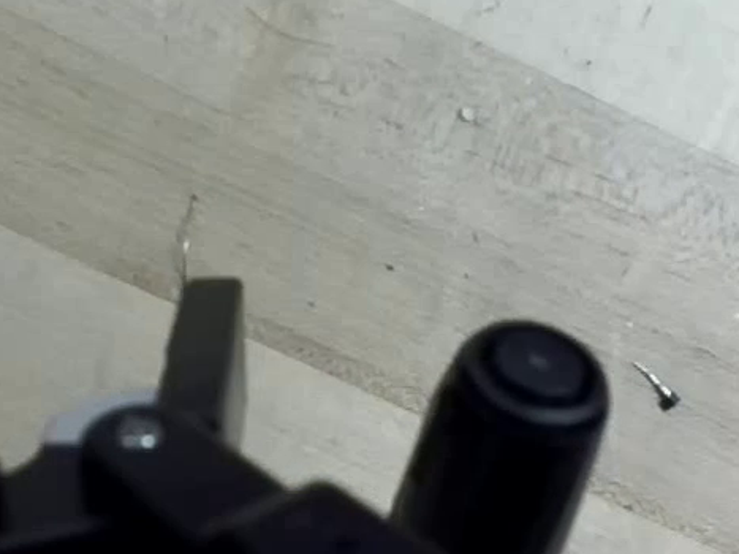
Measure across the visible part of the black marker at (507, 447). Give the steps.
Physical span ≈ 2.0 cm
Edges: (424, 416), (589, 479)
Span in pixels = √((589 − 424)² + (479 − 416)²) = 177 px
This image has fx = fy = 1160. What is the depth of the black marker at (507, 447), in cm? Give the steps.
Depth = focal length × physical span / span in pixels = 1160 × 2.0 / 177 = 13.1 cm
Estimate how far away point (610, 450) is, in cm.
26.8
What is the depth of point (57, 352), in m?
0.250
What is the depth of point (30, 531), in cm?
10.9
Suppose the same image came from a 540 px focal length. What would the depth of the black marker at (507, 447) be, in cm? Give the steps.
Depth = focal length × physical span / span in pixels = 540 × 2.0 / 177 = 6.1 cm
